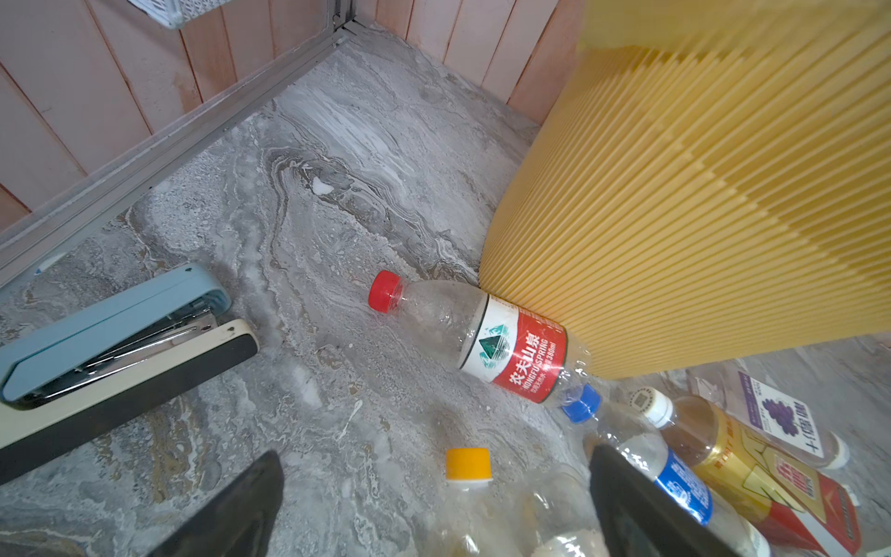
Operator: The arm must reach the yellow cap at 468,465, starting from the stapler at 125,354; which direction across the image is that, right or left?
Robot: right
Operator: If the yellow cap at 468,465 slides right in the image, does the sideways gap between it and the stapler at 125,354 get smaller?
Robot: no
